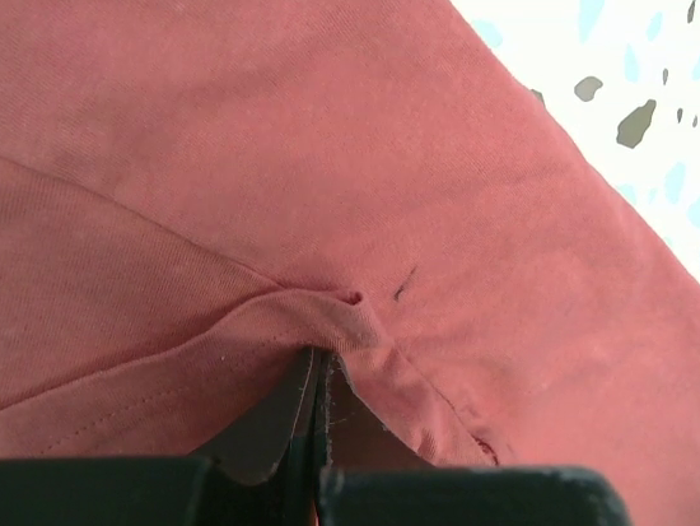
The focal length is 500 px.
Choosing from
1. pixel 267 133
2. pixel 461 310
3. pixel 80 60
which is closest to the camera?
pixel 80 60

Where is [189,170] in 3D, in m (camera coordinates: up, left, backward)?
(0.022, 0.038, -0.116)

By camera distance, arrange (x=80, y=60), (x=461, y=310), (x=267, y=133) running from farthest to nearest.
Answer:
(x=461, y=310) > (x=267, y=133) > (x=80, y=60)

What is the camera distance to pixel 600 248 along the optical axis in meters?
0.186

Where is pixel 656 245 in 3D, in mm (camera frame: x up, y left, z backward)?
(7, -126, -203)

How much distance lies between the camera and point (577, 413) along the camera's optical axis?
0.210 m

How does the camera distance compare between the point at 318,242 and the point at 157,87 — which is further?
the point at 318,242

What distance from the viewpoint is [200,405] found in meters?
0.131

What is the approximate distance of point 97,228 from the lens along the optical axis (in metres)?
0.112

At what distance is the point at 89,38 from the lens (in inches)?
4.02

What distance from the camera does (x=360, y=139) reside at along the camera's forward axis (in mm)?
133

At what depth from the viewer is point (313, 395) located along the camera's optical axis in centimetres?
10.5

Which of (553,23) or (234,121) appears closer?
(234,121)

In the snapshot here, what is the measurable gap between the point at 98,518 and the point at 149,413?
4.12 inches

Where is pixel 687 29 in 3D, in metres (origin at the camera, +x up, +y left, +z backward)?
(0.093, -0.136, -0.201)

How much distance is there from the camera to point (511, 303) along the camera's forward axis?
0.566 ft

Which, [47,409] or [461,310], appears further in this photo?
[461,310]

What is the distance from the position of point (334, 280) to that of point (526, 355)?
0.087 m

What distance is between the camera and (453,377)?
16.8 centimetres

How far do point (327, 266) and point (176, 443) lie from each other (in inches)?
2.46

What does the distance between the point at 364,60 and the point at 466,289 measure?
77 millimetres

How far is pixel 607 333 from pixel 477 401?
7.2 centimetres
